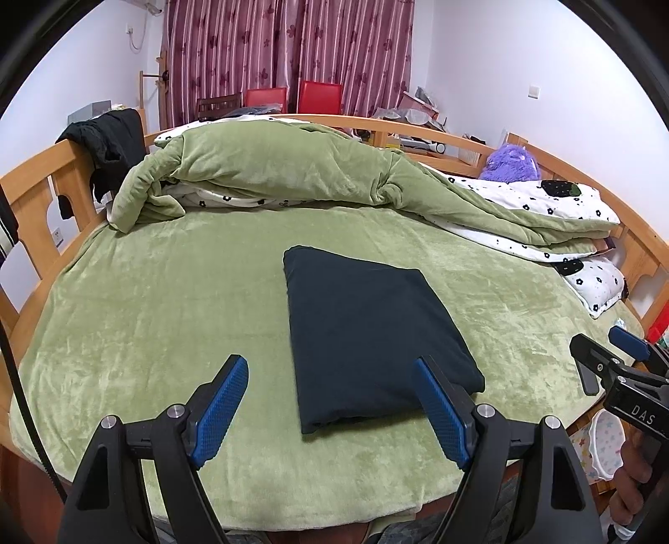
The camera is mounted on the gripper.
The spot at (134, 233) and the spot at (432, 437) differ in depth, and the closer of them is the spot at (432, 437).
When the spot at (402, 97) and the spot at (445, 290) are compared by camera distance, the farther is the spot at (402, 97).
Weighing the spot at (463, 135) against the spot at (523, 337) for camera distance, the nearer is the spot at (523, 337).
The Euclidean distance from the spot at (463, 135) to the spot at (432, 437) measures 211.4cm.
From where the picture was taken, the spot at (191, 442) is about 6.5cm away.
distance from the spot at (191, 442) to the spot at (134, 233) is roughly 82.9cm
